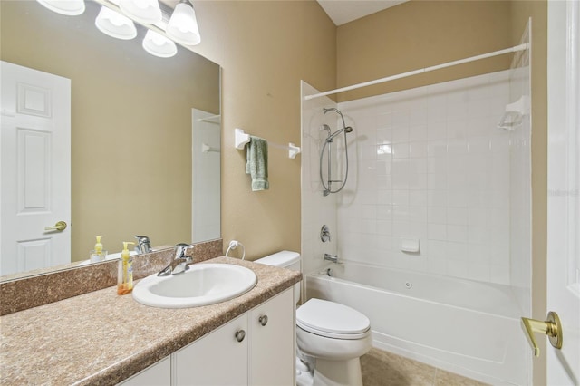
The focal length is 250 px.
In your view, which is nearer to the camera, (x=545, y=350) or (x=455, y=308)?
(x=545, y=350)

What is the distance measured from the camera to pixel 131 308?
0.77 m

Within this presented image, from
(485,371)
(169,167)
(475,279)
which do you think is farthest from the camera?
(475,279)

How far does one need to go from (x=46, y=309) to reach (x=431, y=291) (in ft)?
8.47

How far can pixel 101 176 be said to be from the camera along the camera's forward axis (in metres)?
0.98

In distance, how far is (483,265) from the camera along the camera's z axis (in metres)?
2.15

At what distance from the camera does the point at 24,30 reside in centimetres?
81

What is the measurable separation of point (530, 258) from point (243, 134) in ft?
5.93

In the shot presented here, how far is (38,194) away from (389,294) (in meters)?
2.05

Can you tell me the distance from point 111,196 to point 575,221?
4.32 ft

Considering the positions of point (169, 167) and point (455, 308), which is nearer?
point (169, 167)

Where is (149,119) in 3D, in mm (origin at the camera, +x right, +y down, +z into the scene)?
(-642, -336, 1153)

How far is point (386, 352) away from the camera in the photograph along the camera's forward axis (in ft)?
6.28

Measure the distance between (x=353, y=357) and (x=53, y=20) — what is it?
1.93 m

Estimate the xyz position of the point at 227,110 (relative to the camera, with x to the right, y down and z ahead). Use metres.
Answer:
(-0.38, -0.50, 1.53)

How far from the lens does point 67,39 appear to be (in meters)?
0.90

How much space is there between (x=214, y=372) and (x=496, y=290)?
90.5 inches

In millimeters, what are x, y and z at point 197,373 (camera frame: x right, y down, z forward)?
(-253, 493, 690)

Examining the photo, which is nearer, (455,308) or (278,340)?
(278,340)

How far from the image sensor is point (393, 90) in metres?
2.52

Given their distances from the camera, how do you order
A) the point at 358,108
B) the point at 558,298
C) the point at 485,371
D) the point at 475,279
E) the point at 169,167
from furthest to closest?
the point at 358,108, the point at 475,279, the point at 485,371, the point at 169,167, the point at 558,298

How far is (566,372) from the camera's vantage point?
1.35ft

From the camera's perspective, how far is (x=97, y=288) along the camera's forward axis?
931 millimetres
